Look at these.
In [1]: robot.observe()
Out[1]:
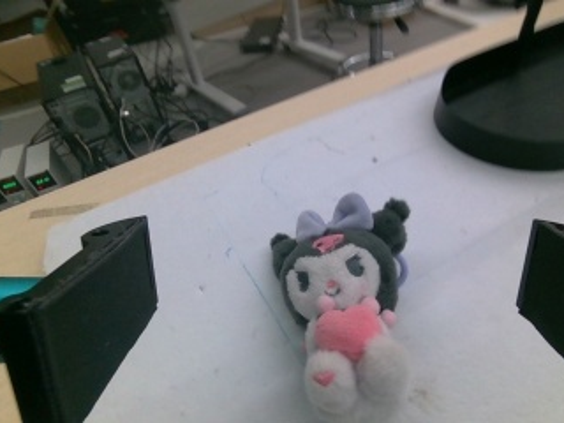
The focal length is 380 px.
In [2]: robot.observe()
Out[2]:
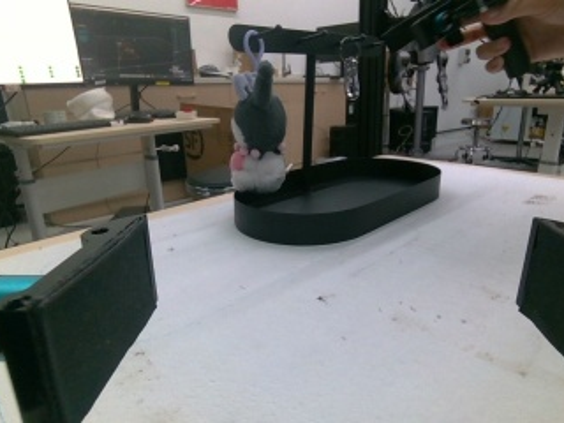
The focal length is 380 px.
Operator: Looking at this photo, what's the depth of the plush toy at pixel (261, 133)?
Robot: Close to 37.3 cm.
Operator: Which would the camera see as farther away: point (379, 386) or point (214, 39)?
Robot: Point (214, 39).
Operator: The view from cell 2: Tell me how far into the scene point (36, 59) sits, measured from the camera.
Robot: The camera is 147.0 cm from point (36, 59).
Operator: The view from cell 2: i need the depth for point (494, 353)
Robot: It's about 19.3 cm away.
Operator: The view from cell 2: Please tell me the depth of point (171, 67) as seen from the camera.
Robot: Roughly 189.3 cm.
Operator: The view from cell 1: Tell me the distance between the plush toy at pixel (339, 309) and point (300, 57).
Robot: Somewhere around 208.3 cm.
